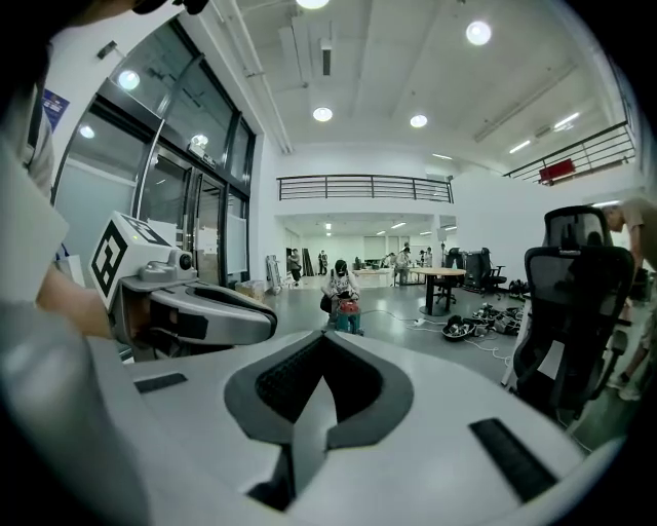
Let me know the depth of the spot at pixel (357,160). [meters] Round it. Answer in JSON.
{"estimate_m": 4.8}

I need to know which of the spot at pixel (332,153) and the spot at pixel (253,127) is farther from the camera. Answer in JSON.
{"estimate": "spot at pixel (332,153)"}

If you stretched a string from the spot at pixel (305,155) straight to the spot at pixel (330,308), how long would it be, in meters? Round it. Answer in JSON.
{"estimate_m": 5.1}

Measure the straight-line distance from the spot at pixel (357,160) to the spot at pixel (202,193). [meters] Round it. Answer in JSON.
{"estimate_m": 4.8}

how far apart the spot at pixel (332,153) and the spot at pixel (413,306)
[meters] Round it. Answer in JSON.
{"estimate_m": 5.3}

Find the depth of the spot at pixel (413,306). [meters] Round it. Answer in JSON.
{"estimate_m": 2.8}

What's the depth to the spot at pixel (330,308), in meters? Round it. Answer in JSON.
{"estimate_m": 2.4}

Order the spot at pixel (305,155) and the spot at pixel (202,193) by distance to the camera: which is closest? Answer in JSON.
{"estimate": "spot at pixel (202,193)"}

